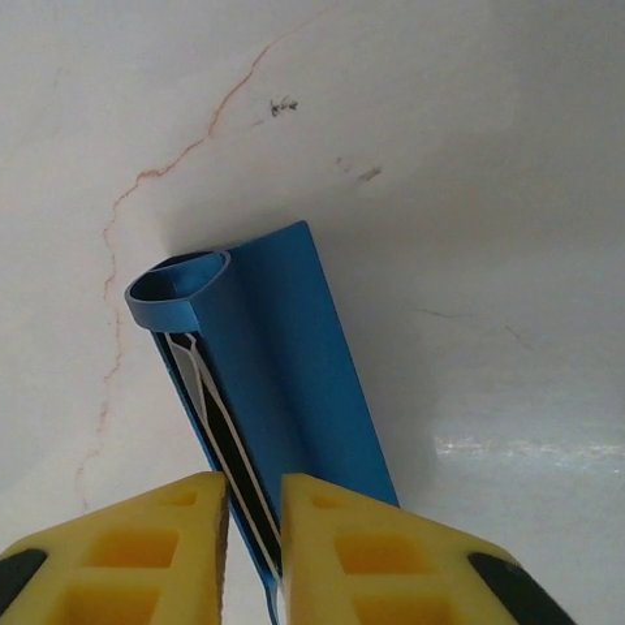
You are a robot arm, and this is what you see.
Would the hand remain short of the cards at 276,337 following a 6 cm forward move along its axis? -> No.
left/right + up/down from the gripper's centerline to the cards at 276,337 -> Correction is 1 cm to the right and 1 cm up.
